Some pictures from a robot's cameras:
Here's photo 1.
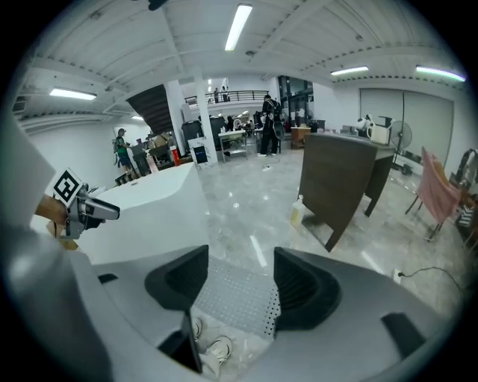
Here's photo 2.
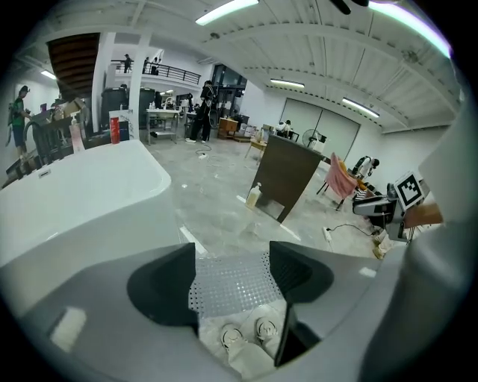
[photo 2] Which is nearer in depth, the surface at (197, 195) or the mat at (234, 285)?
the mat at (234, 285)
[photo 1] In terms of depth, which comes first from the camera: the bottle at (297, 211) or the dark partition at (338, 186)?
the dark partition
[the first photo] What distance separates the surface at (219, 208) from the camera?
4.3 ft
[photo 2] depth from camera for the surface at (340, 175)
5.1 ft
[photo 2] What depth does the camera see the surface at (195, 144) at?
9.1 ft
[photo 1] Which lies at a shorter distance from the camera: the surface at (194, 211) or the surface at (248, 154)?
the surface at (194, 211)
